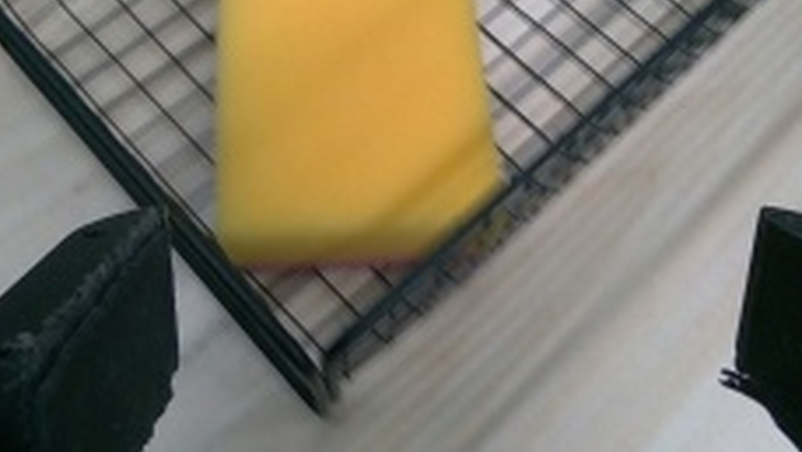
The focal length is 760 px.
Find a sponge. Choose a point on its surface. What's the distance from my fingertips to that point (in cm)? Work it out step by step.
Where the fingertips would meet: at (457, 250), depth ≈ 11.4 cm
Sponge: at (351, 68), depth ≈ 19.4 cm
Ahead = object depth − fingertip depth = 19.4 − 11.4 = 8.0 cm
Right of the fingertips ≈ -2.0 cm
Down from the fingertips ≈ -4.1 cm
Total distance = √(ahead² + right² + down²) = √(8.0² + (-2.0)² + (-4.1)²) = 9.2 cm
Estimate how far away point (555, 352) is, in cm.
20.4
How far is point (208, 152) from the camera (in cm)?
22.0
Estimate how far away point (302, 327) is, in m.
0.203
